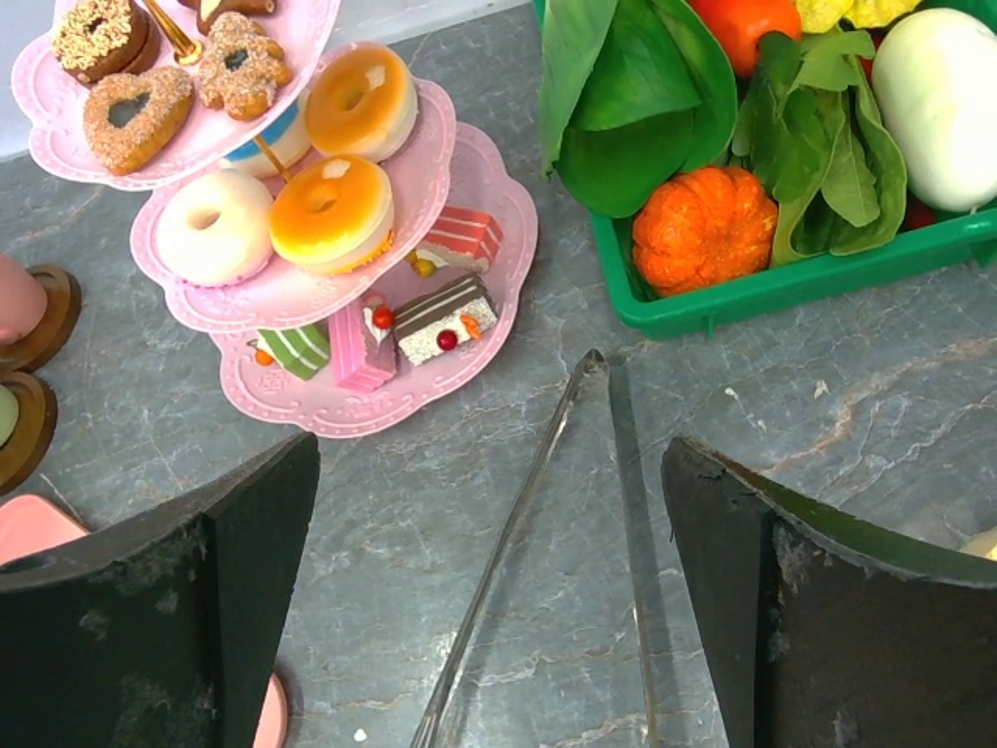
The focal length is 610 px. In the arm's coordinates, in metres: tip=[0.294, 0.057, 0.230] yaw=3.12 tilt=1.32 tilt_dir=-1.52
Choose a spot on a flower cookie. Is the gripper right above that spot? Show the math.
Flower cookie: pixel (243, 70)
Spot straight below the gripper: (603, 562)
Offset right in the image ~ -0.103 m
Offset up in the image ~ 0.171 m
Image right, in the arm's axes = (cos(yaw), sin(yaw)) = (cos(3.12), sin(3.12)) = (-1.000, 0.022)
Image up, in the arm's axes = (-sin(yaw), cos(yaw)) = (-0.022, -1.000)
Move = offset right * image right + offset up * image up = -0.103 * (-1.000, 0.022) + 0.171 * (-0.022, -1.000) = (0.099, -0.173) m
Target = tip + move = (0.294, 0.057) + (0.099, -0.173) = (0.393, -0.116) m
Length of the move = sqrt(0.099**2 + (-0.173)**2) = 0.199 m
Lined up (within 0.02 m)? 0.199 >= 0.02, so no
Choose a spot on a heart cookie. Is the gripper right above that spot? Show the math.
Heart cookie: pixel (133, 112)
Spot straight below the gripper: (603, 562)
Offset right in the image ~ -0.153 m
Offset up in the image ~ 0.161 m
Image right, in the arm's axes = (cos(yaw), sin(yaw)) = (cos(3.12), sin(3.12)) = (-1.000, 0.022)
Image up, in the arm's axes = (-sin(yaw), cos(yaw)) = (-0.022, -1.000)
Move = offset right * image right + offset up * image up = -0.153 * (-1.000, 0.022) + 0.161 * (-0.022, -1.000) = (0.149, -0.164) m
Target = tip + move = (0.294, 0.057) + (0.149, -0.164) = (0.443, -0.107) m
Length of the move = sqrt(0.149**2 + (-0.164)**2) = 0.222 m
Lined up (within 0.02 m)? 0.222 >= 0.02, so no
